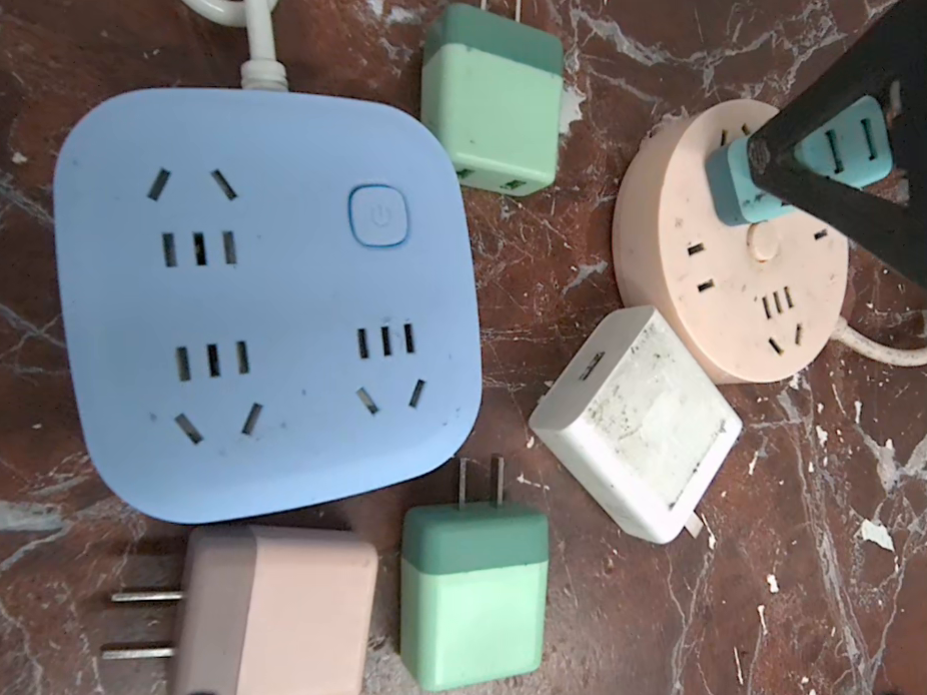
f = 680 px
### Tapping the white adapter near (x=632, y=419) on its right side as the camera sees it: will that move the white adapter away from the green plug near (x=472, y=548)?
no

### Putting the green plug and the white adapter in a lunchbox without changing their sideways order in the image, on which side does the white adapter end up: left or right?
right

